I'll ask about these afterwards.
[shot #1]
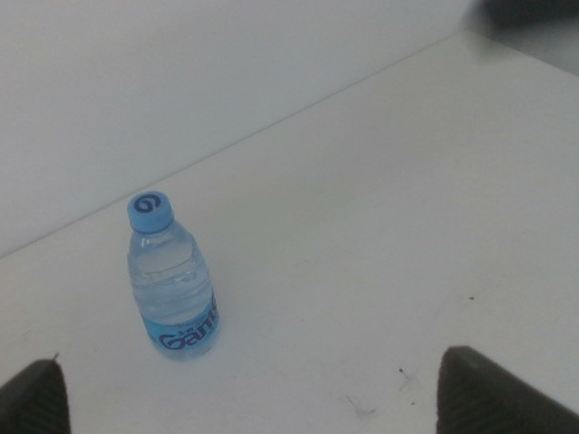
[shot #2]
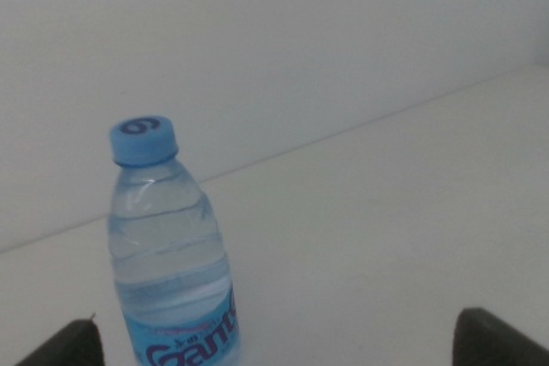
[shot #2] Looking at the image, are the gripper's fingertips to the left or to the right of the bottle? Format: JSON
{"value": "right"}
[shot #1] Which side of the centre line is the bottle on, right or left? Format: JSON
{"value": "left"}
